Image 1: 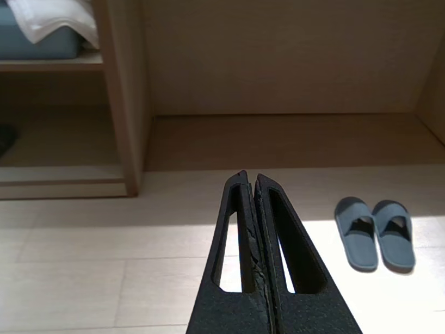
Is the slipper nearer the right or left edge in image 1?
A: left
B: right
B
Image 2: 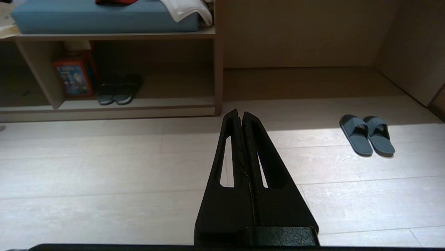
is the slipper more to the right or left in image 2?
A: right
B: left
A
